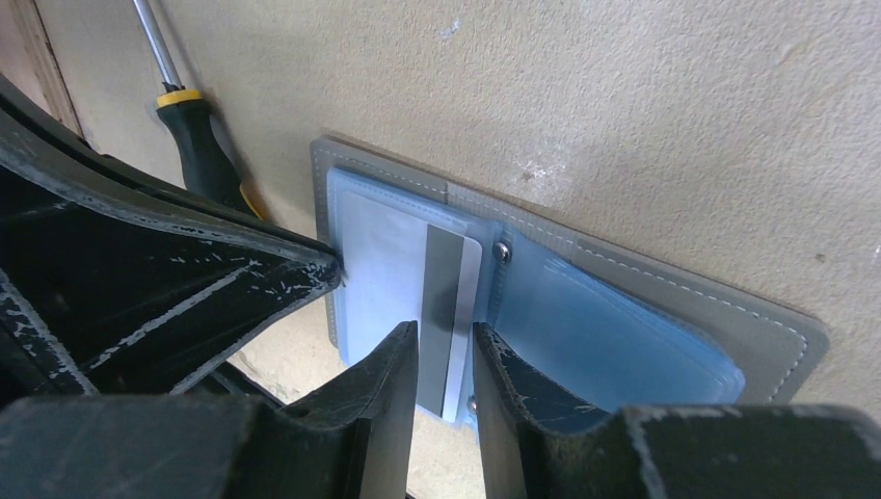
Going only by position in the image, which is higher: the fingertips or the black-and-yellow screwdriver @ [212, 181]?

the black-and-yellow screwdriver @ [212, 181]

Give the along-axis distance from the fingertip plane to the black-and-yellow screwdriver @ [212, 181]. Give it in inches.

2.8 inches

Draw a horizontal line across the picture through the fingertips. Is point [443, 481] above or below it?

below

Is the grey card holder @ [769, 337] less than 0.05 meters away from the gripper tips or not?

no

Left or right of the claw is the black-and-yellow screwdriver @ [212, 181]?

left

